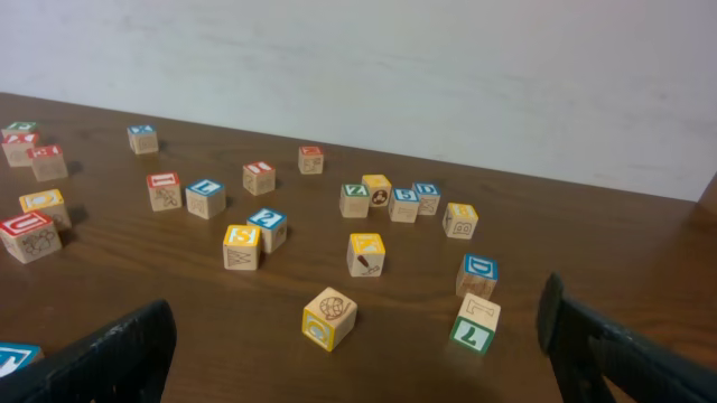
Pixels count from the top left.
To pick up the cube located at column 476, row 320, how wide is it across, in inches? Width-wise, the cube located at column 476, row 320 comes in at 1.2 inches.
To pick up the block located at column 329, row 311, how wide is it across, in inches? Width-wise, the block located at column 329, row 311 comes in at 1.7 inches.
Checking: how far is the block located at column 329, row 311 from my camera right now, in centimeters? The distance between the lens and the block located at column 329, row 311 is 27.6 centimeters.
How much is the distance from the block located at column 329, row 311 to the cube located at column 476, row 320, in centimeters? In the real scene, the block located at column 329, row 311 and the cube located at column 476, row 320 are separated by 11.6 centimeters, point to point.
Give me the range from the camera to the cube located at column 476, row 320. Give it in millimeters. The z-distance from the camera to the cube located at column 476, row 320 is 287 millimeters.
